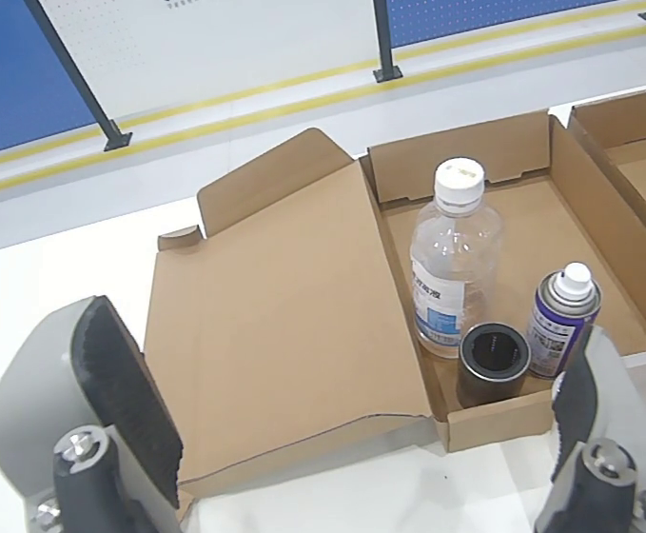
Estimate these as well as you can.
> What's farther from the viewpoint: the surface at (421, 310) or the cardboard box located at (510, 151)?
The cardboard box located at (510, 151)
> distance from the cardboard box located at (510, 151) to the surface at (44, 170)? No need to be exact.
2609 mm
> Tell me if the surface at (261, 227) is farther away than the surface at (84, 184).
No
